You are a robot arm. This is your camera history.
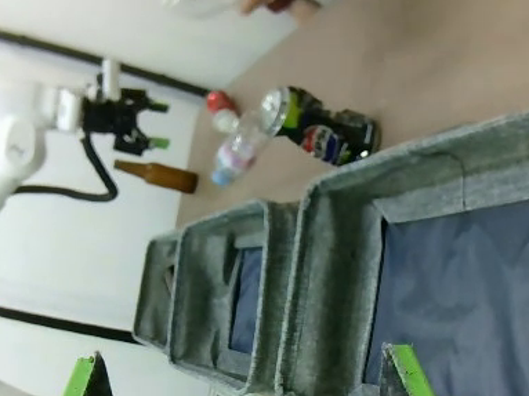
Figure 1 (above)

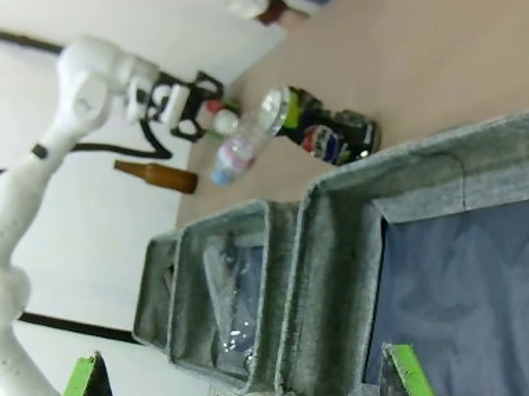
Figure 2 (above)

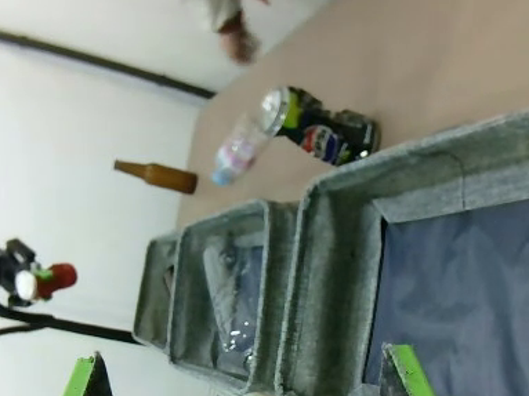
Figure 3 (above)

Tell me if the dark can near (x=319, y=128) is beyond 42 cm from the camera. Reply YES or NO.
YES
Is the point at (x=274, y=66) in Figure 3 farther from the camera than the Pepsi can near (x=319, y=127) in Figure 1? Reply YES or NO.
YES
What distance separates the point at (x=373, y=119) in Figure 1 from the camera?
57.2 cm
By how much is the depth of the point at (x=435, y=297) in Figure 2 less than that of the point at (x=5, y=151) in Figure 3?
110.6 cm
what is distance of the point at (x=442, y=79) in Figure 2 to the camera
47.7 cm
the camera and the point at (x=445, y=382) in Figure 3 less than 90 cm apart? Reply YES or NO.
YES
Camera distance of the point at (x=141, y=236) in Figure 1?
162.2 cm
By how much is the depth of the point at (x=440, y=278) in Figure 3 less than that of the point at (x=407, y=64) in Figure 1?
12.7 cm
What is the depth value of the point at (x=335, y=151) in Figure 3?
54.9 cm
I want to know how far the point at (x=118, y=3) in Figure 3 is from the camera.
159.5 cm
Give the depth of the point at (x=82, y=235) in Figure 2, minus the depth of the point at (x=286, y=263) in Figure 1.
100.4 cm
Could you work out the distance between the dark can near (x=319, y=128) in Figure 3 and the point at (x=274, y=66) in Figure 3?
40.5 cm
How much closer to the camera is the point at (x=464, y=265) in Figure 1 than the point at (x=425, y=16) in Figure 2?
13.5 cm
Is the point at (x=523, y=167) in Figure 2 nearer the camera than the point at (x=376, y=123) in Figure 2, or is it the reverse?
the point at (x=523, y=167) in Figure 2
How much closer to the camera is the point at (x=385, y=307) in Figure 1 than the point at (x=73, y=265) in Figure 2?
103.0 cm
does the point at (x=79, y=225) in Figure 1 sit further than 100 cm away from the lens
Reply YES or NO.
YES
